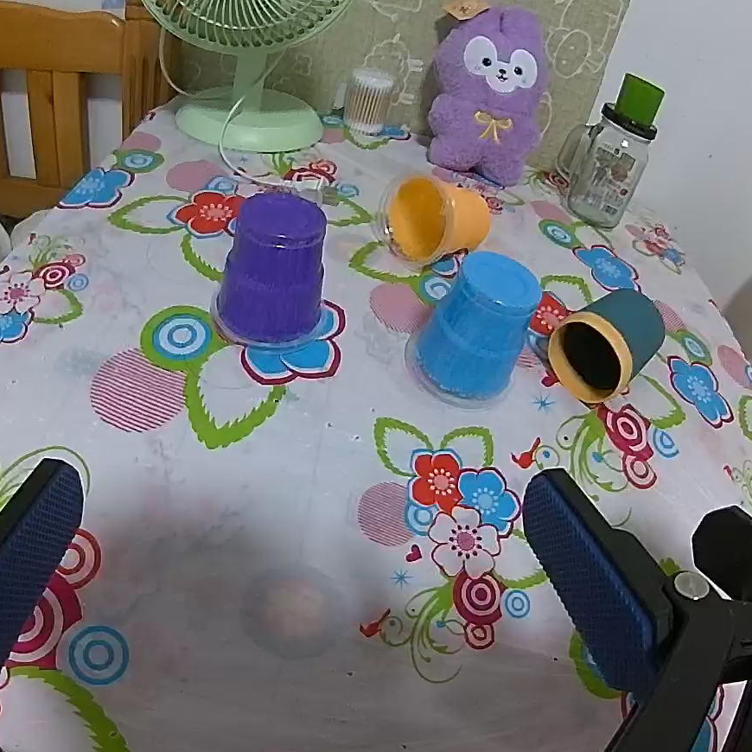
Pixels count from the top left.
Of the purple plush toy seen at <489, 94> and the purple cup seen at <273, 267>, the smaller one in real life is the purple cup.
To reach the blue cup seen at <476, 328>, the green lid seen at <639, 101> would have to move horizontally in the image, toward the left.
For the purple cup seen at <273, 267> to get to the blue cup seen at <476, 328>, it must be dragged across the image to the right.
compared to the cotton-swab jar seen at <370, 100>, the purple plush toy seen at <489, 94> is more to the right in this shot.
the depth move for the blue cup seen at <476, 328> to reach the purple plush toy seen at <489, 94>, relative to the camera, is farther
